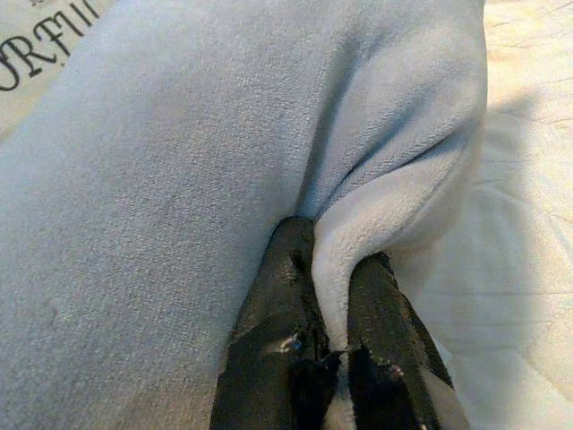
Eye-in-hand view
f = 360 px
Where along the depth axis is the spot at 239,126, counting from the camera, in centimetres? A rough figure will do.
8 centimetres
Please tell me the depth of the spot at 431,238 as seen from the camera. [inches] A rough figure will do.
4 inches
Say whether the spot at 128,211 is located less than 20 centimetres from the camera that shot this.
Yes
